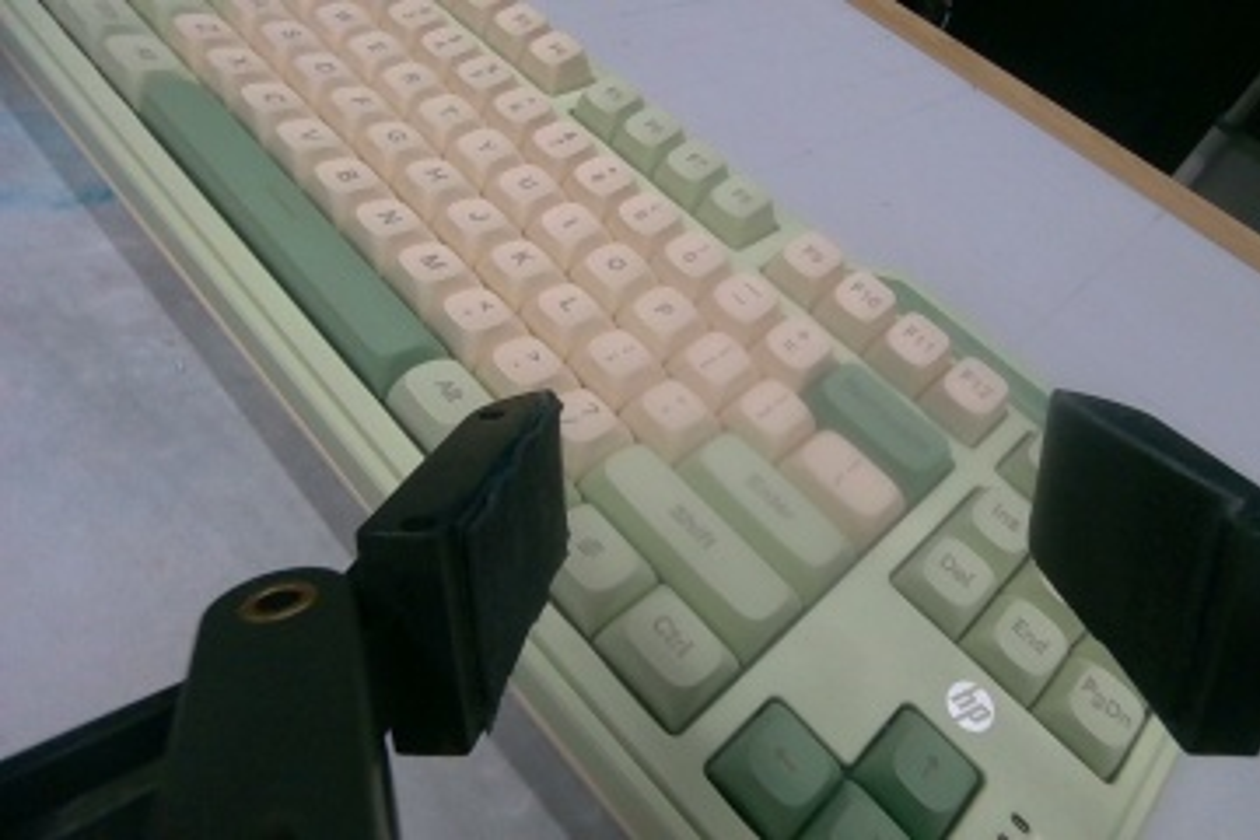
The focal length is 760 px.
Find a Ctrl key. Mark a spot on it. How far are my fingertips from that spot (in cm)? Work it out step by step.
Where the fingertips would meet: pixel (800, 464), depth ~ 11.2 cm
Ctrl key: pixel (663, 649), depth ~ 13.8 cm
Forward = object depth - fingertip depth = 13.8 - 11.2 = 2.6 cm
Right of the fingertips ~ -2.3 cm
Down from the fingertips ~ 3.5 cm
Straight-line distance = sqrt(forward**2 + right**2 + down**2) = sqrt(2.6**2 + (-2.3)**2 + 3.5**2) = 4.9 cm
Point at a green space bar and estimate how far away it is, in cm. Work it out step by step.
Pixel: (379, 337)
Edge pixels: (257, 252), (313, 204)
Apparent span = sqrt((313 - 257)**2 + (252 - 204)**2) = 74 px
True span ~ 1.7 cm
Distance = focal length * true span / apparent span = 760 * 1.7 / 74 = 17.5 cm
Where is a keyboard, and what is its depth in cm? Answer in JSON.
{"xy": [460, 232], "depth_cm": 19.1}
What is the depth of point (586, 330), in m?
0.182
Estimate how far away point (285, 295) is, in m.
0.174
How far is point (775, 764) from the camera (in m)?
0.131
